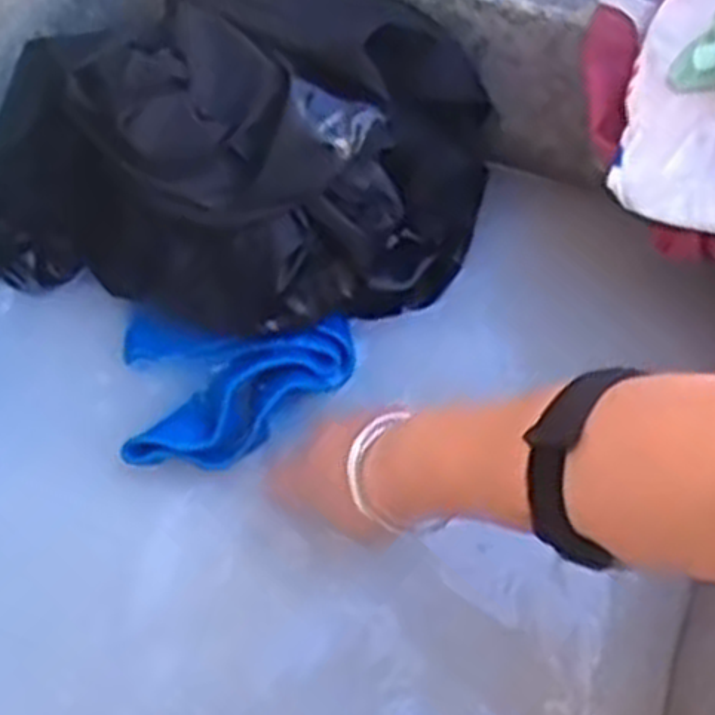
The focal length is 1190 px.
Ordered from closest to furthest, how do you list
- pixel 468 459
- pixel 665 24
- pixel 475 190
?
pixel 468 459 < pixel 665 24 < pixel 475 190

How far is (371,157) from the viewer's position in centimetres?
65.7

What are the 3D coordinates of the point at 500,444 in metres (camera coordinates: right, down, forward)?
(0.061, 0.037, 0.516)

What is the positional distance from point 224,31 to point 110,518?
28.2cm

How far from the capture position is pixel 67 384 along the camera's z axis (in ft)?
2.323

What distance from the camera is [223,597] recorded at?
67.9cm

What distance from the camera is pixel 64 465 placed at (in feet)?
2.272

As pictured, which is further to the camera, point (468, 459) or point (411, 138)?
point (411, 138)

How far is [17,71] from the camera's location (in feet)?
2.271

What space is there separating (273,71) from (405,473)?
22.9cm

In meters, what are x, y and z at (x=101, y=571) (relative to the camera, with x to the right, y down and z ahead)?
(-0.147, 0.123, 0.676)

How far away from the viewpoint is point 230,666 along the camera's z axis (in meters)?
0.671

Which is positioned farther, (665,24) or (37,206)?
(37,206)

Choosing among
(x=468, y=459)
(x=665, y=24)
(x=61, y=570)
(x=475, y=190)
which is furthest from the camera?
(x=475, y=190)

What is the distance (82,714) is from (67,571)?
0.080 metres

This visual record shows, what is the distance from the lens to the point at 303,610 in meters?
0.681

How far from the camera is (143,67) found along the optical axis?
61.0cm

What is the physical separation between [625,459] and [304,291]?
0.293 metres

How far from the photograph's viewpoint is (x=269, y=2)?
2.107ft

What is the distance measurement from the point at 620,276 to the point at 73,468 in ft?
1.188

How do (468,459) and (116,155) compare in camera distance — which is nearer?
(468,459)

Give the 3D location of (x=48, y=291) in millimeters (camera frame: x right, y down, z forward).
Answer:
(-191, -41, 727)

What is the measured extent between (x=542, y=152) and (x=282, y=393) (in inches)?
8.67
